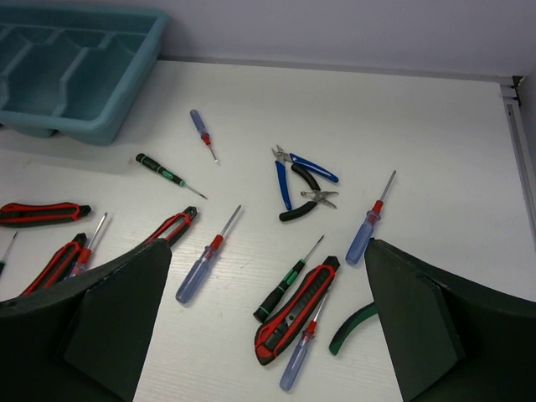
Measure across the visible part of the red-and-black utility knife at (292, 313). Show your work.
Actual span ≈ 15.4 cm
Edge pixels: (256, 356), (338, 262)
Span in pixels = sqrt((338 - 256)^2 + (356 - 262)^2) = 125 px
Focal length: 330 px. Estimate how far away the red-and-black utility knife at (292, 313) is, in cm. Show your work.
Depth = focal length * actual span / span in pixels = 330 * 15.4 / 125 = 40.7 cm
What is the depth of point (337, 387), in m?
0.374
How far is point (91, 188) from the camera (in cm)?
53.8
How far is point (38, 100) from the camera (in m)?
0.610
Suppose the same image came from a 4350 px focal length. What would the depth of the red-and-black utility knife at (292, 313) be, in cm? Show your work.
Depth = focal length * actual span / span in pixels = 4350 * 15.4 / 125 = 535.9 cm
